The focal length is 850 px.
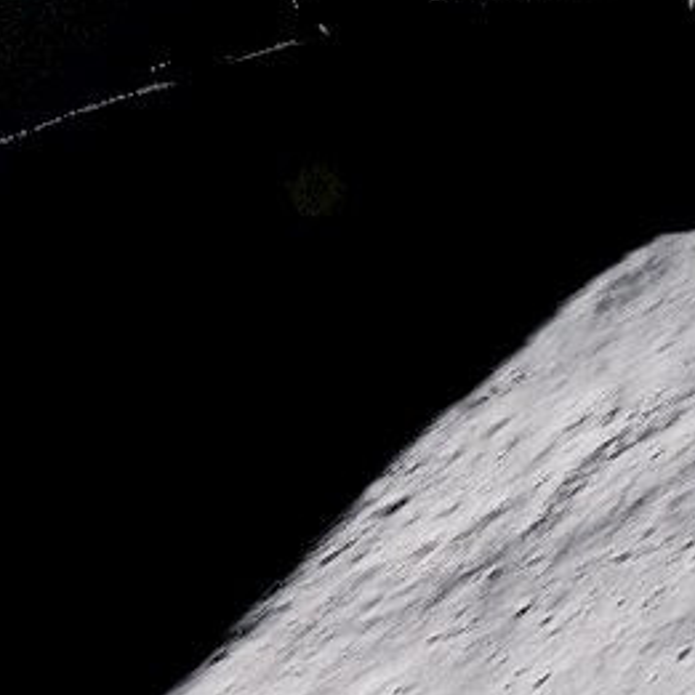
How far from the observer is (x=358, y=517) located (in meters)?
25.8

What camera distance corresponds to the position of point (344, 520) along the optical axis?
86.1ft

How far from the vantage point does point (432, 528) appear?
22.5m

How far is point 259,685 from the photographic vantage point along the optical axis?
21102 mm

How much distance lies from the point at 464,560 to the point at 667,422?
5.83 meters

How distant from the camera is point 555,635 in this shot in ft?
50.0

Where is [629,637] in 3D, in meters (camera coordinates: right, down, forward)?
(4.77, 4.87, 13.81)

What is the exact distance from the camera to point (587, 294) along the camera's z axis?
31.1 metres

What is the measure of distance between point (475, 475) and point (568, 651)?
30.2 feet

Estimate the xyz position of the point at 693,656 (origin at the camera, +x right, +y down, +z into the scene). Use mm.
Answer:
(5348, 4756, 12506)

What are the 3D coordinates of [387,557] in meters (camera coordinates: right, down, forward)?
(1.21, 5.53, 22.69)

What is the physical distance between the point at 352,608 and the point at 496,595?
16.0 ft

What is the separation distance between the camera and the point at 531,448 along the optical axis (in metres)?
22.9

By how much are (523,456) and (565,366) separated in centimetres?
470

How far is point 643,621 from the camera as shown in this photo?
45.8 ft

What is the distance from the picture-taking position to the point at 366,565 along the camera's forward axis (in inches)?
907
